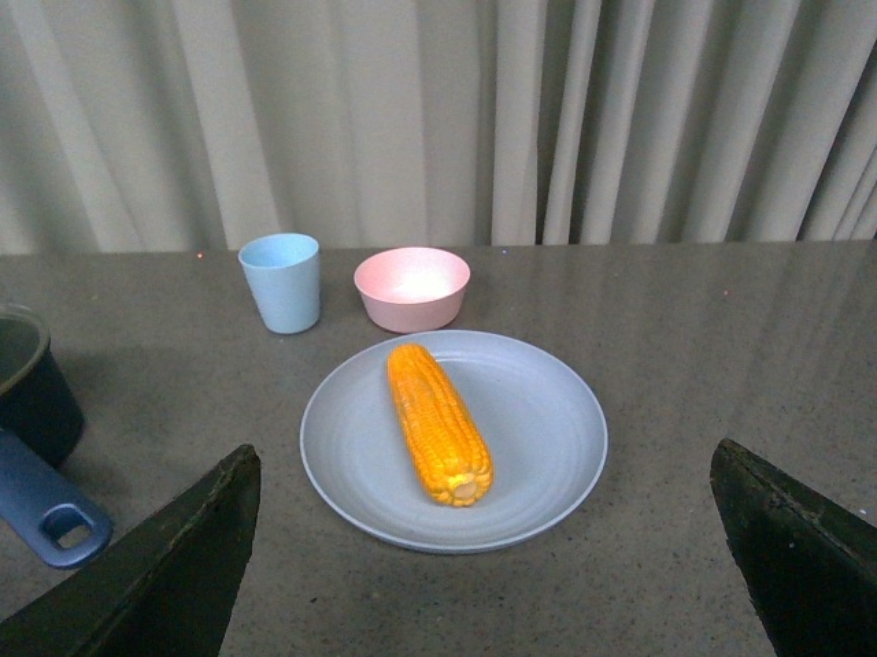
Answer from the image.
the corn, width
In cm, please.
4.7 centimeters wide.
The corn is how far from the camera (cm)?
About 35.1 centimeters from the camera.
